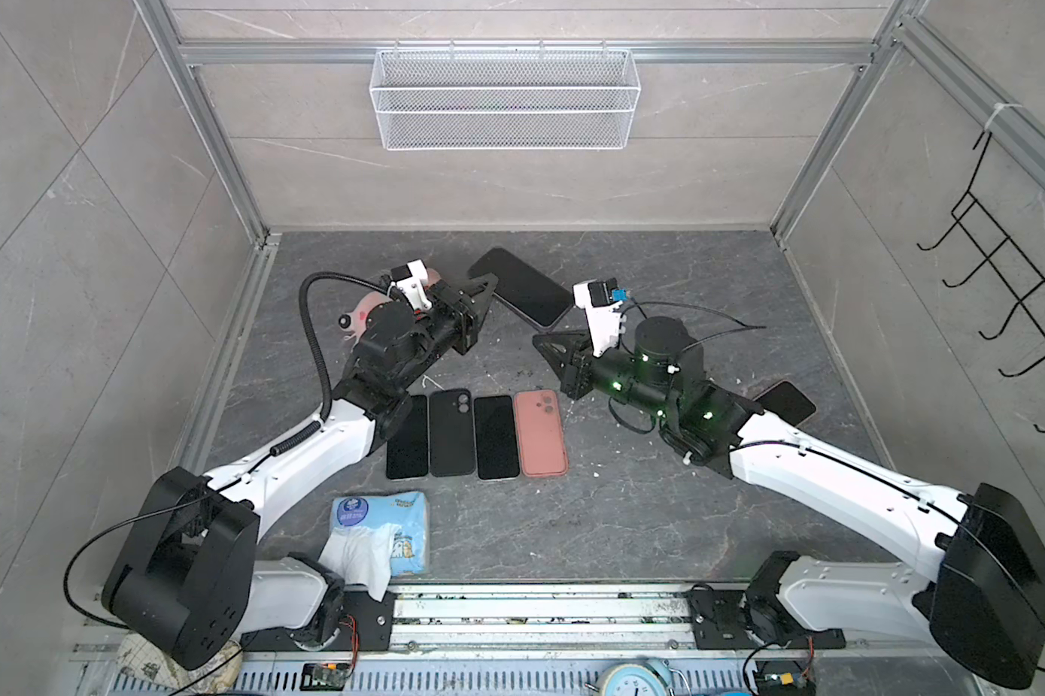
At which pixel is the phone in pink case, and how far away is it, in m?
(496, 446), 0.912 m
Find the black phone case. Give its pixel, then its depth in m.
(451, 412), 0.951 m
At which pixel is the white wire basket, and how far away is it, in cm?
(448, 98), 91.8 cm
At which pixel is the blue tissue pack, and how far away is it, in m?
(408, 510), 0.794 m
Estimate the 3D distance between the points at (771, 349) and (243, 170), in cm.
111.7
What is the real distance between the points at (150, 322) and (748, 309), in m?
1.082
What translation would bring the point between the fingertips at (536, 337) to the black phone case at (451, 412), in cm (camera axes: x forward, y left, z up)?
19.9, 13.2, -15.3
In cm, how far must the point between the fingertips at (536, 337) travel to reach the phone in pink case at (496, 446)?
26.2
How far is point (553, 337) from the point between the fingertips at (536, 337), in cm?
4.0
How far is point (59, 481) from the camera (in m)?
0.707
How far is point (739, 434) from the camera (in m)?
0.557
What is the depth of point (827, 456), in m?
0.508
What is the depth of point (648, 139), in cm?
108.6
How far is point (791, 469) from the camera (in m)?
0.516
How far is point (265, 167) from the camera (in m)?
1.142
